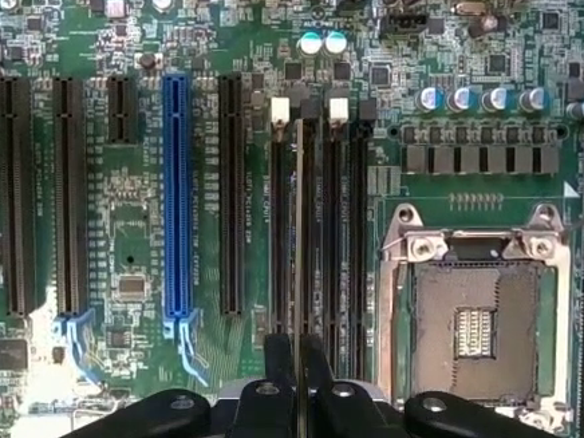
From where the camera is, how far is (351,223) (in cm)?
20.7

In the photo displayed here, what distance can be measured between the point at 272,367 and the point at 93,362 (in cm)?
11.1

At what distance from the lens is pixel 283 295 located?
20.8 cm

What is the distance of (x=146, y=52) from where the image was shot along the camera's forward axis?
19.5cm

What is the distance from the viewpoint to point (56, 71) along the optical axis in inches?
7.62

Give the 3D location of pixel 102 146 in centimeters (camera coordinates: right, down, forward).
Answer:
(-7.3, -2.8, 19.8)

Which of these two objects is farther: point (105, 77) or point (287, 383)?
point (105, 77)

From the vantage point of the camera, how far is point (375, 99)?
0.188m

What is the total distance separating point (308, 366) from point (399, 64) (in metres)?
0.127

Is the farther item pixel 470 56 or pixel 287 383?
pixel 470 56

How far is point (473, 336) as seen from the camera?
216 mm

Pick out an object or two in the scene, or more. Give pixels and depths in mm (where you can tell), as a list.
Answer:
- ram (296, 224)
- open processor socket (476, 318): 215 mm

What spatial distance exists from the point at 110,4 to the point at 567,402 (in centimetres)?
23.9

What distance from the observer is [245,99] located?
0.659 feet

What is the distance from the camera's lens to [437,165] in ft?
0.668

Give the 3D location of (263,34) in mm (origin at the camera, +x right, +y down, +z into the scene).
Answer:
(-11, -71, 199)

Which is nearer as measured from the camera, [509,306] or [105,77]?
[105,77]

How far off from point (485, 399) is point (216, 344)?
0.358 feet
